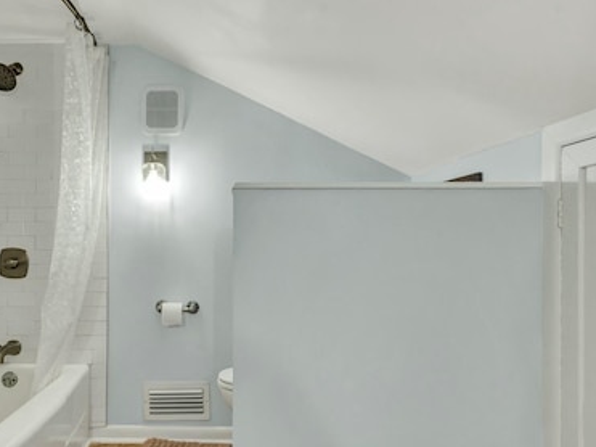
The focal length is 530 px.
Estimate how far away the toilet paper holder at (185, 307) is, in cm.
318.4
